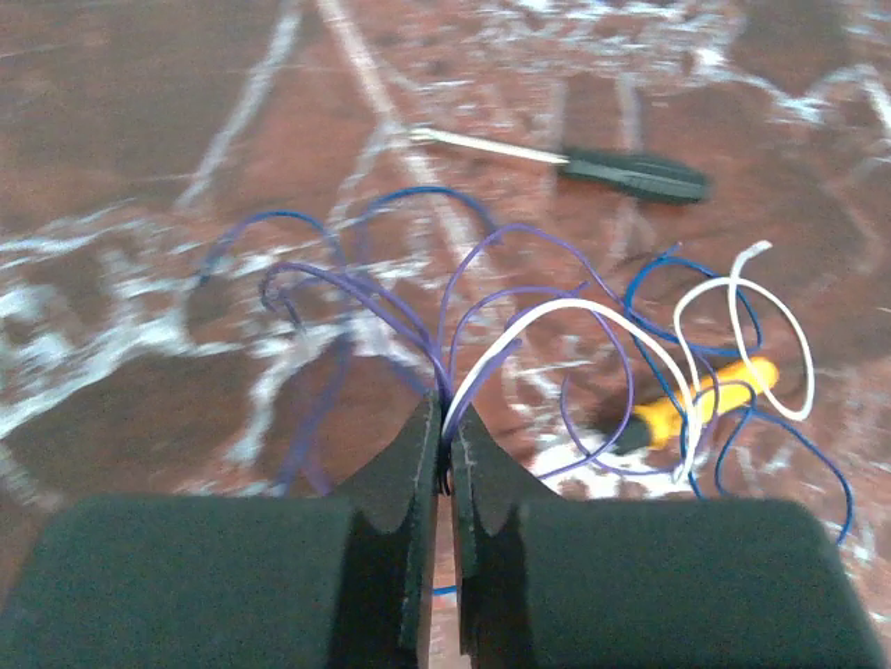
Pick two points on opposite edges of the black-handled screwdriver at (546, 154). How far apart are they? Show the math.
Actual size ~ 14.2 cm
Edges: (416, 126), (707, 190)
Size in the image = sqrt((707 - 416)**2 + (190 - 126)**2) = 298 px
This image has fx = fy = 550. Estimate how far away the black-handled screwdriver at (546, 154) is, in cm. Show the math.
Distance from the camera = focal length * actual size / size in the image = 550 * 14.2 / 298 = 26.2 cm
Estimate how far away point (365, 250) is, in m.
0.234
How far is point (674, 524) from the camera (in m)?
0.033
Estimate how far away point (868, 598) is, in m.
0.241
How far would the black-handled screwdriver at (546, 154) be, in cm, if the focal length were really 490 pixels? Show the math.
Distance from the camera = focal length * actual size / size in the image = 490 * 14.2 / 298 = 23.3 cm
